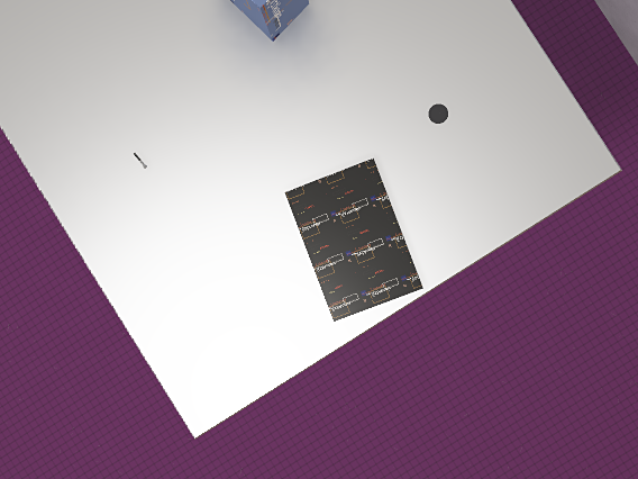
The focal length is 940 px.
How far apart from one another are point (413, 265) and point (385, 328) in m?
0.64

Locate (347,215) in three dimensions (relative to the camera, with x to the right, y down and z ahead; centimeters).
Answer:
(3.6, -3.0, 117.1)

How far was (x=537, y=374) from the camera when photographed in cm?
178.1

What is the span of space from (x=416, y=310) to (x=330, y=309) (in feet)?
2.12

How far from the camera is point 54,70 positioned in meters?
1.20

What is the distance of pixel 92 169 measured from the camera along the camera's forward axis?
1194 millimetres

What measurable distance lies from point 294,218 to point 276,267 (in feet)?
0.21

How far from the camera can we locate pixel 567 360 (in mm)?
1780

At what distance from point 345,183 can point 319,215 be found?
5.1 centimetres

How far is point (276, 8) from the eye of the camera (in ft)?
3.55

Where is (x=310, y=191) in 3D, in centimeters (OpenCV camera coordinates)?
(-1.1, -6.0, 117.3)

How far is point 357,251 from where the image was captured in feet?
3.84

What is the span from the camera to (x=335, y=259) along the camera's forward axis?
117.0 centimetres

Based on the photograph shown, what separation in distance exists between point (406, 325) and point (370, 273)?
0.64 m

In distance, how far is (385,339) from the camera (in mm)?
1794

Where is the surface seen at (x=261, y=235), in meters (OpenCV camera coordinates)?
(-0.073, -0.005, 1.184)

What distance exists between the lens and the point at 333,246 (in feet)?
3.84
